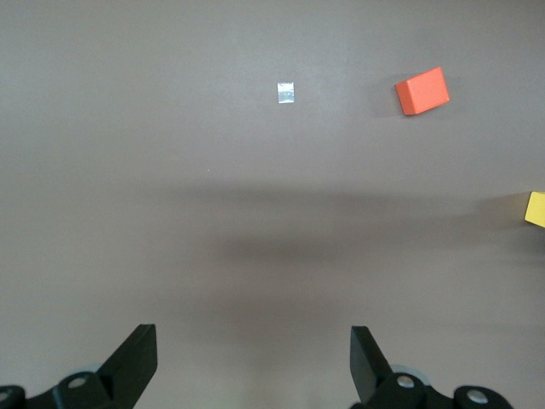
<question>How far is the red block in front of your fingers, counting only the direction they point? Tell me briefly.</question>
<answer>About 32.9 cm.</answer>
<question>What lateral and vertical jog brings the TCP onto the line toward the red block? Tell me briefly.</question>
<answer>22.1 cm right and 20.0 cm up.</answer>
